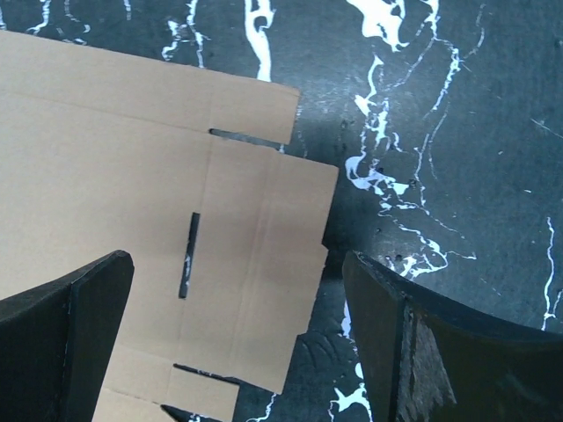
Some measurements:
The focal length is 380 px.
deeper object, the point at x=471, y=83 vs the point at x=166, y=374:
The point at x=166, y=374.
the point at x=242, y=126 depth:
18.6 cm.
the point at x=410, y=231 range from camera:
18.9 cm.
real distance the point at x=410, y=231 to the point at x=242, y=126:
9.6 cm.
